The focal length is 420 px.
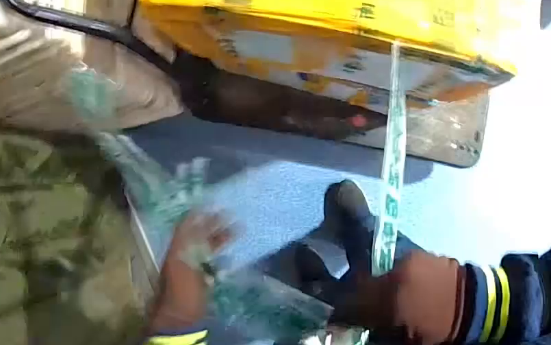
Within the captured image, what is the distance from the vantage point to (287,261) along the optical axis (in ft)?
4.275

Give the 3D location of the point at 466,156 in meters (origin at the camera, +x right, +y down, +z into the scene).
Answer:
(0.555, -0.056, 1.139)

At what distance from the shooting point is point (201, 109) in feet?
3.995

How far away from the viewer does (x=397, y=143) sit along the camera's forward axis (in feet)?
1.530

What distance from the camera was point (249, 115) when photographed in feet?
4.111

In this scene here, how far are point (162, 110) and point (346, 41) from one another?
67.1cm

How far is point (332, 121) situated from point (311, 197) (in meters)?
0.250

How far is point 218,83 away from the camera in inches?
46.72

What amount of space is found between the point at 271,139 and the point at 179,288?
91.9cm

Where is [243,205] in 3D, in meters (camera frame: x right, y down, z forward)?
(-0.103, 0.104, 1.341)

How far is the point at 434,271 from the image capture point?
0.315m

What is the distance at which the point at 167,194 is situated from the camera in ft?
1.490

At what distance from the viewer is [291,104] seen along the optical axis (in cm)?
120.8

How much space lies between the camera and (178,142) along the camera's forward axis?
128.7cm

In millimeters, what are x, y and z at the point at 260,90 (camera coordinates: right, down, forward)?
(-43, -236, 1207)
